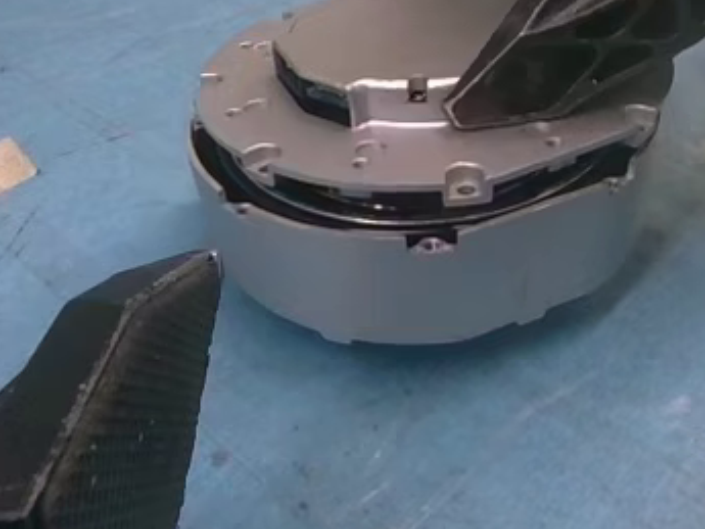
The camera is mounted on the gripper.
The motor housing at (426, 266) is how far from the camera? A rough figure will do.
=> The camera is 13 cm from the motor housing at (426, 266).
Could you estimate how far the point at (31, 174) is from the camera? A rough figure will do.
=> About 21 cm.
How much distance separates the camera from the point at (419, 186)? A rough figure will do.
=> About 13 cm.
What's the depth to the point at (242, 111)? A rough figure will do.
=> I'd say 15 cm.
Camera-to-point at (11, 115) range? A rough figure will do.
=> Roughly 24 cm from the viewpoint.
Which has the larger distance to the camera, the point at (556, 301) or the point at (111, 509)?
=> My answer is the point at (556, 301).
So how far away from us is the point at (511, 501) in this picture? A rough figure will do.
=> The depth is 13 cm.
